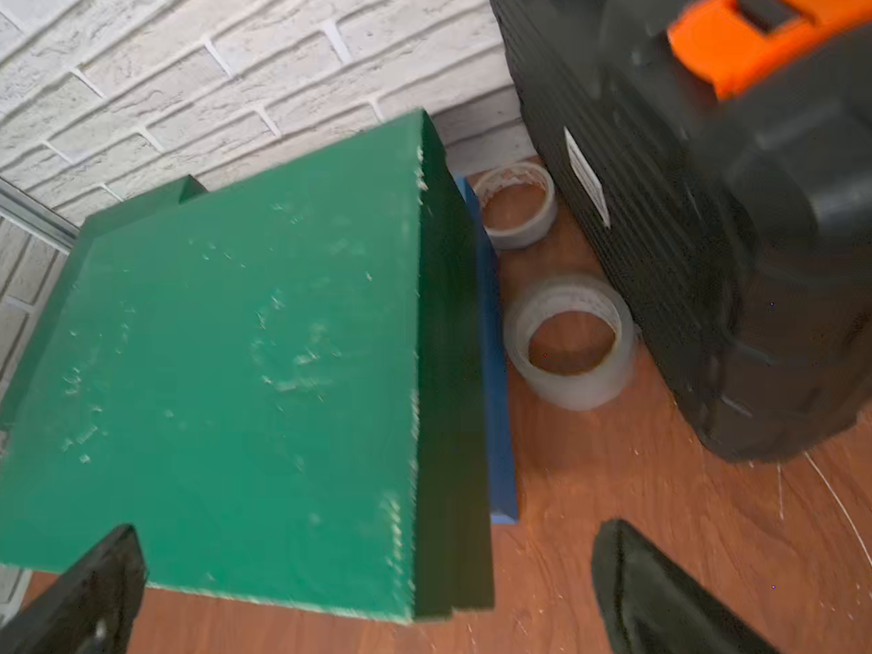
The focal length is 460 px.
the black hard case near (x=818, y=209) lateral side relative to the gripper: Right
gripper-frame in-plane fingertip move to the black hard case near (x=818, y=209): Right 116 mm, up 52 mm
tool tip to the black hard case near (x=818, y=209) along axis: 55 mm
